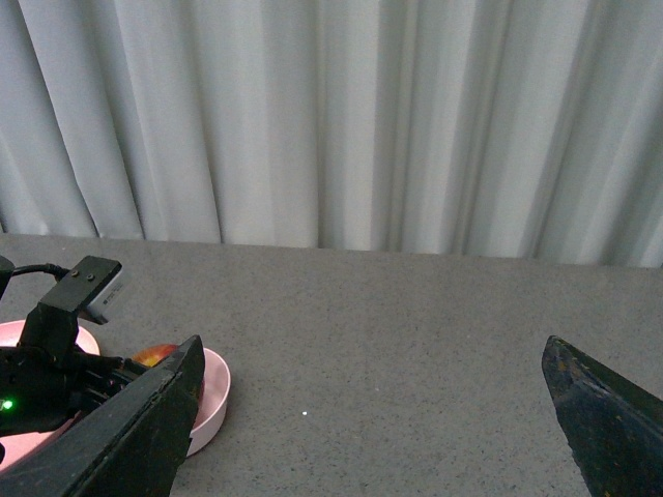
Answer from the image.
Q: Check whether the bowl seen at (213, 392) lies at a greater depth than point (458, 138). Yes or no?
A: no
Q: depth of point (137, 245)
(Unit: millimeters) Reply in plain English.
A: 746 mm or so.
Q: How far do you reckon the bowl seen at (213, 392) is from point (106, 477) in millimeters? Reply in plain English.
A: I'd say 395 mm.
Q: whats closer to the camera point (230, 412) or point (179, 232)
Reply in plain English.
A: It looks like point (230, 412) is nearer.
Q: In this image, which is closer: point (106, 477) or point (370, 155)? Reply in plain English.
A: Point (106, 477), it seems.
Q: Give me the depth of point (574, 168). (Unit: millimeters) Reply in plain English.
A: Estimated at 673 mm.
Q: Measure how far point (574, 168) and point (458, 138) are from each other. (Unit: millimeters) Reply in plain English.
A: I get 213 mm.
